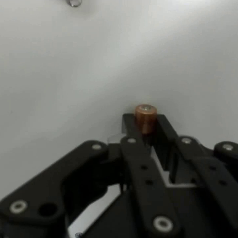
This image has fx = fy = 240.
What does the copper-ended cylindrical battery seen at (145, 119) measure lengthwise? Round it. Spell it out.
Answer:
two centimetres
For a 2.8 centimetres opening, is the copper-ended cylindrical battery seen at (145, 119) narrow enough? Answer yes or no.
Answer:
yes
